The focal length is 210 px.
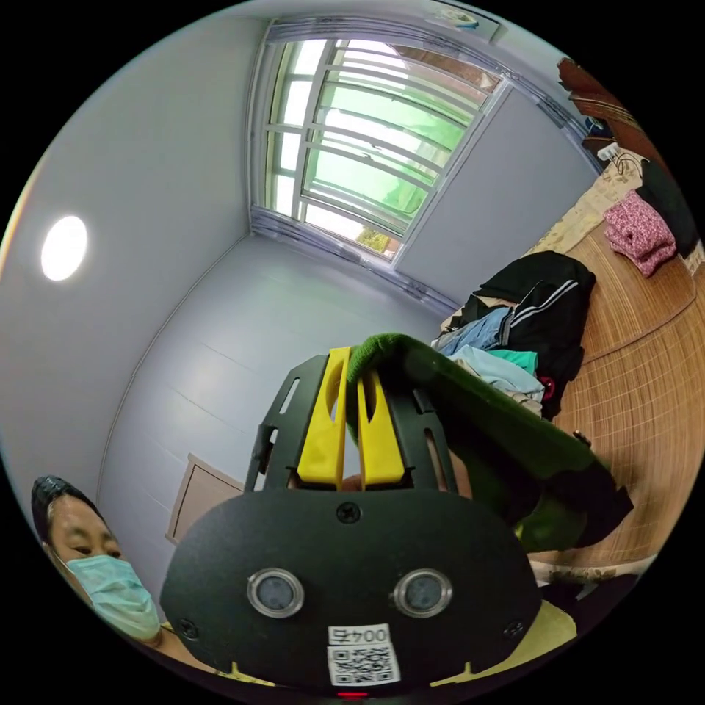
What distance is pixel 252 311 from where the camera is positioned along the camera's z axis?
2100mm

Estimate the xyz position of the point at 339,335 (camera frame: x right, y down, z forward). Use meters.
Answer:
(-0.108, -0.242, 2.248)

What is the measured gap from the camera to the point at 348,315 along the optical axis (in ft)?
7.869

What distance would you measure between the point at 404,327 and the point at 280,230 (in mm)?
2206

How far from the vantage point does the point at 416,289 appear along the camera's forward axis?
258.1 centimetres

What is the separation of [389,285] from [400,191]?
1264mm

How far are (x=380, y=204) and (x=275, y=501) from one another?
2720 mm

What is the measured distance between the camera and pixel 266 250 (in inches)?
99.54

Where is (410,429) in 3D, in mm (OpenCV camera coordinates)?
(23, 27, 73)

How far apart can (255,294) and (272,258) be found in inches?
27.10

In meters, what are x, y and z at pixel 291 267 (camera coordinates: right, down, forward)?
(-0.770, -1.189, 2.497)

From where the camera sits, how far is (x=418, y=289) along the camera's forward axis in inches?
101.00

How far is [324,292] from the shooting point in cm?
245.6

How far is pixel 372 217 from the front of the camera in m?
2.168

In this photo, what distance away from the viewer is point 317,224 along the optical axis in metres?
2.487

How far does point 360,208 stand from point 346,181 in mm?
372

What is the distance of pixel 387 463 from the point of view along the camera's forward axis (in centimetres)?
6.4

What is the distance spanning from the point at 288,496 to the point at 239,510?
0.051 feet
